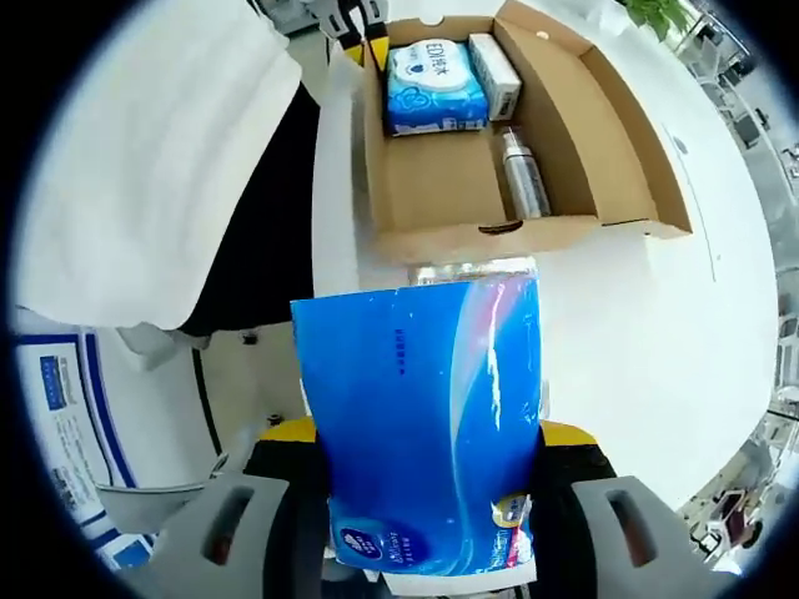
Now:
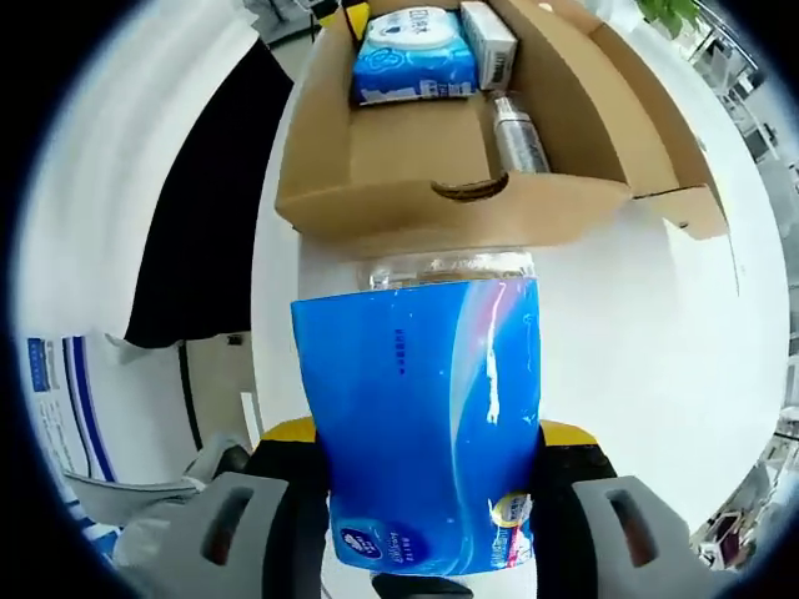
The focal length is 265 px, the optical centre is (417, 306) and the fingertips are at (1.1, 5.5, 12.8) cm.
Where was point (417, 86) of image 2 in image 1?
[440, 122]
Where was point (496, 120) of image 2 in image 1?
[505, 154]
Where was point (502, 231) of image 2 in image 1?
[511, 244]
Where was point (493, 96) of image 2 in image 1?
[502, 131]
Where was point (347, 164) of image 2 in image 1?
[387, 190]
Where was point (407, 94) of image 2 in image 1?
[432, 128]
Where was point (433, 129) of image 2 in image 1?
[454, 161]
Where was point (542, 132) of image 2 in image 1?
[540, 165]
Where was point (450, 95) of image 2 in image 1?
[466, 128]
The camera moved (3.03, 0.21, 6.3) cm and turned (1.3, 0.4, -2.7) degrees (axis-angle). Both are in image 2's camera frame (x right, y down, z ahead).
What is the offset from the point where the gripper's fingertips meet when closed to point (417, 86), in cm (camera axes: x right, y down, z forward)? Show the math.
Same point in image 1: (440, 122)
Lens distortion: too large to triangulate
Estimated depth ~ 16.2 cm
Right of the camera ~ 0.0 cm
Down from the camera ~ -18.1 cm
From the fingertips = (right, down, depth) - fingertips = (0.0, -18.1, 16.2) - (1.1, 5.5, 12.8) = (-1.1, -23.6, 3.4) cm
Is that point where the fingertips would close? no
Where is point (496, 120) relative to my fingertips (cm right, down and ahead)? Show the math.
Same point in image 1: (505, 154)
Lens distortion: too large to triangulate
Estimated depth ~ 15.8 cm
Right of the camera ~ 6.0 cm
Down from the camera ~ -14.1 cm
From the fingertips = (right, down, depth) - fingertips = (6.0, -14.1, 15.8) - (1.1, 5.5, 12.8) = (4.9, -19.6, 3.0) cm
Is that point where the fingertips would close? no
